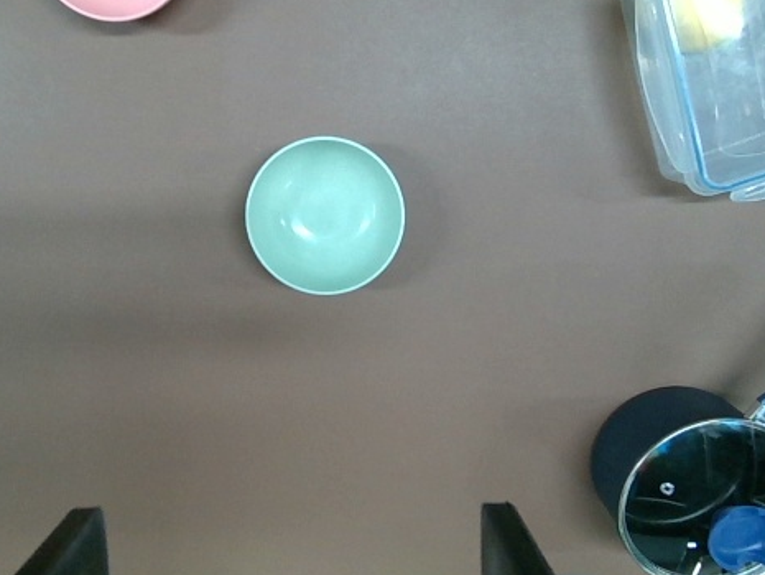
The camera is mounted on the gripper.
how much do we translate the arm in the plane normal to the approach direction to target the blue bowl @ (324, 200)
A. 0.1 inches right, 3.3 inches up B. 0.1 inches right, 3.3 inches down
A
32 inches forward along the gripper axis — would that still leave it short of the blue bowl @ (324, 200)?
A. Yes B. No
B
